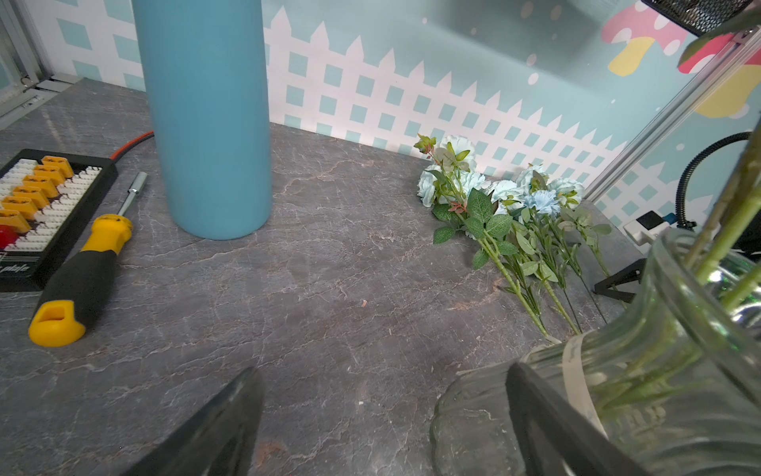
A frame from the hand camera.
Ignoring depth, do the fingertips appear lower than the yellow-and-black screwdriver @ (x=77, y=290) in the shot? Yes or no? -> yes
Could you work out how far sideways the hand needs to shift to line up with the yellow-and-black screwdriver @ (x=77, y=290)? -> left by 21.6 centimeters
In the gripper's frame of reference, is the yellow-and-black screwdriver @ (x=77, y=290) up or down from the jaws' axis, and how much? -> down by 3.2 centimeters
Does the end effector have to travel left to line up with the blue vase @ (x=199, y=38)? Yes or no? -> yes
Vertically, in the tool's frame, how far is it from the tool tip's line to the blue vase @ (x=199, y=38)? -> up by 11.4 centimeters
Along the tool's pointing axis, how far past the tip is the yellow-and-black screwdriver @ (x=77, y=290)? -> ~8.8 centimeters
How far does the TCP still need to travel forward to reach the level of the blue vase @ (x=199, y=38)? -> ~13.9 centimeters
